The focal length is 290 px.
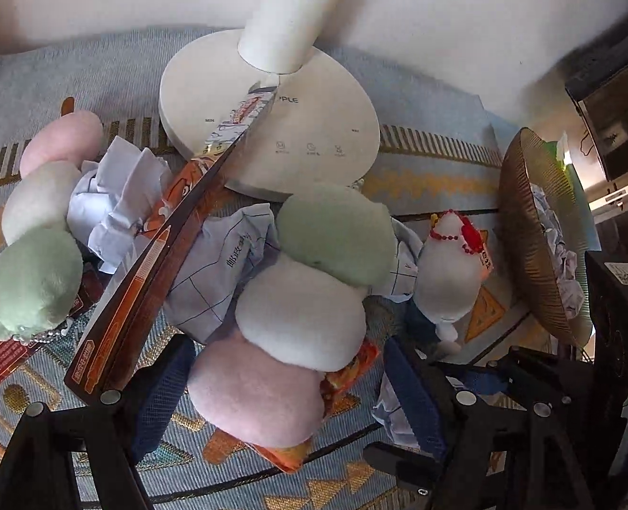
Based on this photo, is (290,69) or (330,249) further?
(290,69)

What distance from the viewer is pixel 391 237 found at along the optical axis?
0.117 metres

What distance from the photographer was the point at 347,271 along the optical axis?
109 millimetres

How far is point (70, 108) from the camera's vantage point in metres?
0.102

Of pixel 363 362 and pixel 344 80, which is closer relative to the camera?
pixel 363 362

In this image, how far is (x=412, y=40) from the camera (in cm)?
24.2

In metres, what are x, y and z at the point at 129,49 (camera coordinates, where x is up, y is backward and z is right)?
(0.156, -0.145, -0.132)

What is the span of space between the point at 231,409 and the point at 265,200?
0.108 meters

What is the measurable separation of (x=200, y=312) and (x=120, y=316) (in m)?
0.031

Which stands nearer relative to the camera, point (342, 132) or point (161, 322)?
point (161, 322)

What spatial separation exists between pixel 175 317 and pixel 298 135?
4.92 inches

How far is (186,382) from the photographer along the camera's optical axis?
94 mm

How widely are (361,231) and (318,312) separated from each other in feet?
0.111

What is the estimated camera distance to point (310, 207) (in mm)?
109

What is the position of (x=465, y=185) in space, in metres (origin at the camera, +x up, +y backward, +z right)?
(0.071, -0.266, 0.156)

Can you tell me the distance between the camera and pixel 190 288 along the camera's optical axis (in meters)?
0.101

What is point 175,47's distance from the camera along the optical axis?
0.162 meters

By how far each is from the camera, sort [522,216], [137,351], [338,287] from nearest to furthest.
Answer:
[137,351] → [338,287] → [522,216]

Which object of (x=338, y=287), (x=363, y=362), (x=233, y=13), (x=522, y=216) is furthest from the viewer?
(x=522, y=216)

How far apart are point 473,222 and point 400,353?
21.5 cm

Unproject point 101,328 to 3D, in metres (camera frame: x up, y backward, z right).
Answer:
(-0.023, -0.073, -0.067)

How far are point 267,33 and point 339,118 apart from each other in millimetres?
77

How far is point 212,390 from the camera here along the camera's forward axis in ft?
0.297
